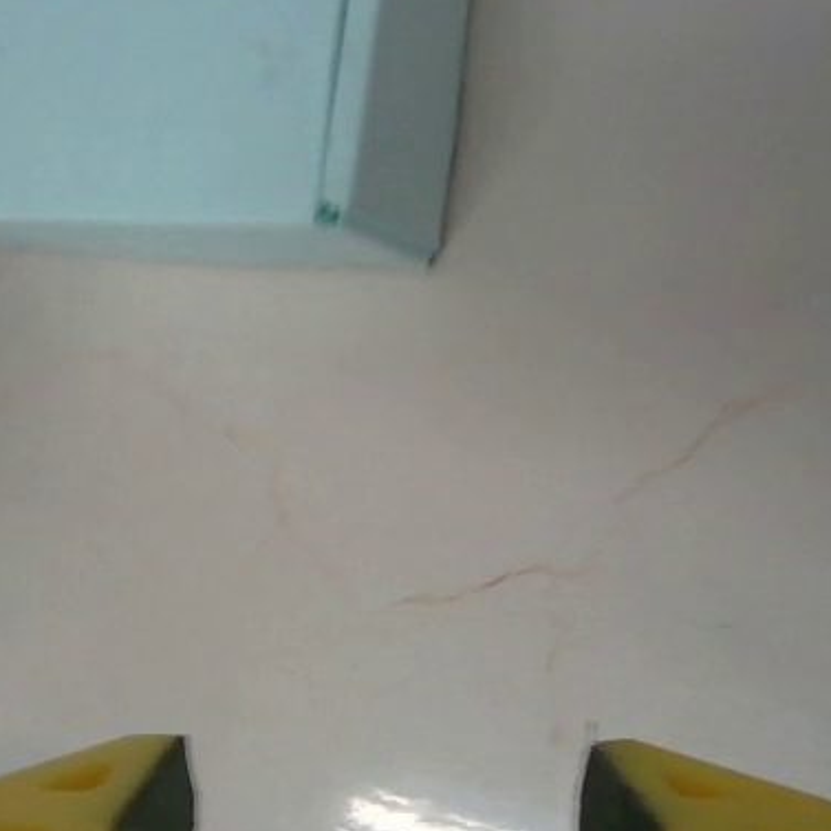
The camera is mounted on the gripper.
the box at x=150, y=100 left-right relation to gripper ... left
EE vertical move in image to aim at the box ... up
